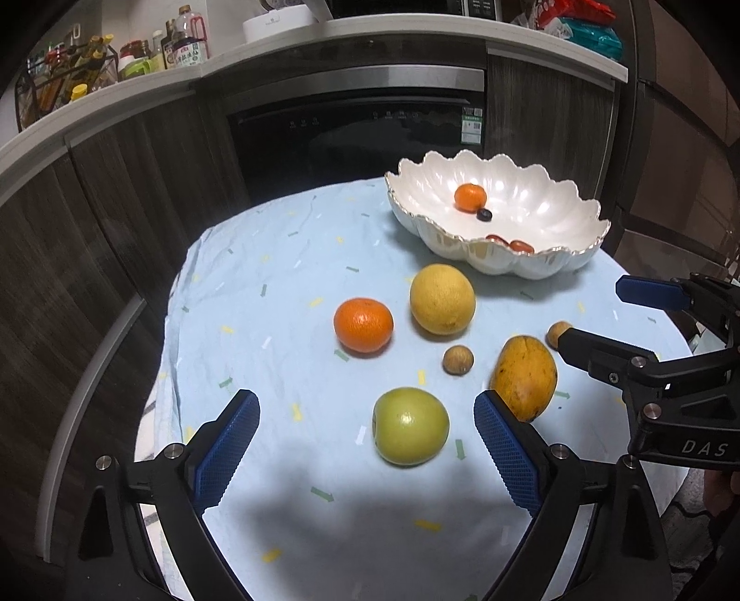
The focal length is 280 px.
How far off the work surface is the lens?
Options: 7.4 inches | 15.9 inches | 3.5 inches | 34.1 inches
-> 7.4 inches
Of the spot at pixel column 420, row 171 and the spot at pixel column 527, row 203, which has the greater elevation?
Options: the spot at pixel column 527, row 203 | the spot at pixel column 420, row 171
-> the spot at pixel column 420, row 171
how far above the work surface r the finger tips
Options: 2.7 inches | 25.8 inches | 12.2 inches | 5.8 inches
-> 2.7 inches
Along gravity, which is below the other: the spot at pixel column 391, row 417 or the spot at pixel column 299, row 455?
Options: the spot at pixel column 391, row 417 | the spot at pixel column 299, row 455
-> the spot at pixel column 299, row 455
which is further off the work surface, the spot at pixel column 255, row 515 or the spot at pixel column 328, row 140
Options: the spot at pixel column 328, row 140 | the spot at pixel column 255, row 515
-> the spot at pixel column 328, row 140
